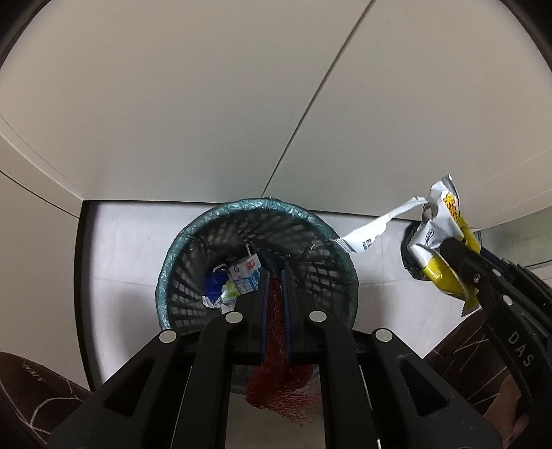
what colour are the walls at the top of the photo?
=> they're a pale greyish beige.
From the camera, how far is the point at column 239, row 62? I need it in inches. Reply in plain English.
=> The point at column 239, row 62 appears at a camera distance of 4.8 inches.
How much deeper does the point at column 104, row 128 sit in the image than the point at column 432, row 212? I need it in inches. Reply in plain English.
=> In this image, the point at column 104, row 128 is behind the point at column 432, row 212 by roughly 2.0 inches.
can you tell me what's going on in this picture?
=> a black gripper is reaching over a round open container with a few bits in it, with pale walls behind and a shiny crumpled piece off to the right.
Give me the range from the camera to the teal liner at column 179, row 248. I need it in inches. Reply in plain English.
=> The teal liner at column 179, row 248 lies at roughly 9.9 inches from the camera.
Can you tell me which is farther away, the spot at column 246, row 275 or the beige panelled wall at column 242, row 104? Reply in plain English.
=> Depth comparison of the spot at column 246, row 275 and the beige panelled wall at column 242, row 104: the farther is the spot at column 246, row 275.
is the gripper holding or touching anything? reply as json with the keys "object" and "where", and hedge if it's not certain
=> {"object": "dark red crinkly material", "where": "appears between the two black fingers, though a firm grip isn't clear"}
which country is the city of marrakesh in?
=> morocco
